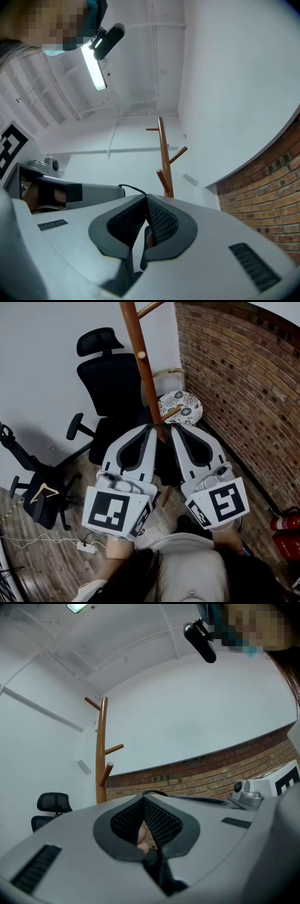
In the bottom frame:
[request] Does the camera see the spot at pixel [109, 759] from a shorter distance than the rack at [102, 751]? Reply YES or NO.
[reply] NO
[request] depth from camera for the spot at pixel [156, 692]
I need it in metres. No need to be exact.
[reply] Roughly 1.03 metres
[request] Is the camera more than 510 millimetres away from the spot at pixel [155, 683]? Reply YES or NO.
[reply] YES
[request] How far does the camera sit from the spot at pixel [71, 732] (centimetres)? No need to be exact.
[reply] Roughly 87 centimetres
